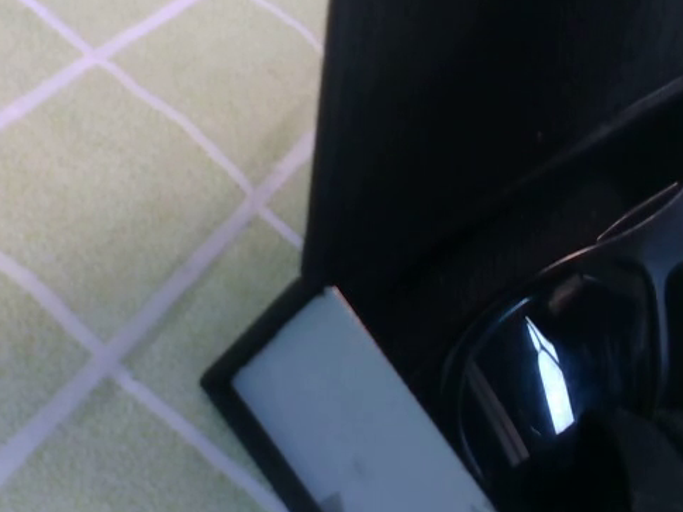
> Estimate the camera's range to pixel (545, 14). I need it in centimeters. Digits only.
14.4
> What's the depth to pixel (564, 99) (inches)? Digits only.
6.5
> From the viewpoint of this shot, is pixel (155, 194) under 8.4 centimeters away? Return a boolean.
False
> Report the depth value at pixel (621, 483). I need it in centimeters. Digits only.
8.9
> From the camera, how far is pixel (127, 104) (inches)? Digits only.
6.1
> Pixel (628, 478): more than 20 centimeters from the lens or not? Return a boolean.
False
